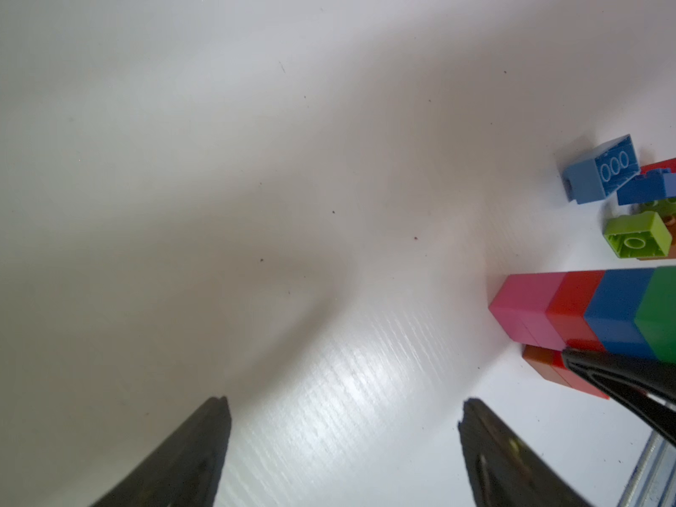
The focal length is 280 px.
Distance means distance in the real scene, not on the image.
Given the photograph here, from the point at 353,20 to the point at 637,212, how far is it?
315 millimetres

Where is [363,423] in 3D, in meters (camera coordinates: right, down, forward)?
(0.014, 0.085, 0.151)

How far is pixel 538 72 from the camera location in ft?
0.73

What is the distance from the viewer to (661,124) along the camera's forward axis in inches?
11.70

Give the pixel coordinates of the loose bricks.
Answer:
(643,201)

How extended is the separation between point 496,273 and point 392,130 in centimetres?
11.5

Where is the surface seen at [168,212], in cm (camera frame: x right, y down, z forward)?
(-7.2, -1.7, 12.3)

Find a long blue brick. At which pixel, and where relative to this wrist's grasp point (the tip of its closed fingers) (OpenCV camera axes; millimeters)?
[598, 176], offset (191, -104, 108)

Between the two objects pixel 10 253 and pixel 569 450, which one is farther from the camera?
pixel 569 450

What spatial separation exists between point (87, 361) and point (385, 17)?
22.2 cm

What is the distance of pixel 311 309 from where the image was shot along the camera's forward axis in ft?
0.47

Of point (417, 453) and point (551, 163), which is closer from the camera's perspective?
point (417, 453)

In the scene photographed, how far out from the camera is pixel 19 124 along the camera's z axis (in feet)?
0.35

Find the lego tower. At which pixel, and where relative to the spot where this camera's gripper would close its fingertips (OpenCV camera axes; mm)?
(598, 307), offset (126, -25, 41)

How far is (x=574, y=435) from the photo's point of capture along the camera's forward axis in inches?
8.46

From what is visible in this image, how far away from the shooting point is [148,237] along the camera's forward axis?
0.12 metres

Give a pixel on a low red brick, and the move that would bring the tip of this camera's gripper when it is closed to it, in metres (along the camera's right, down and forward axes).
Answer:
(577, 379), offset (0.139, 0.019, 0.067)

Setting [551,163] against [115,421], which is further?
[551,163]

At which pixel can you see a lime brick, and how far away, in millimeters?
(636, 235), 228 millimeters

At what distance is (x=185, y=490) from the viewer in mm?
77

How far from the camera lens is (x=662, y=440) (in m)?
0.26
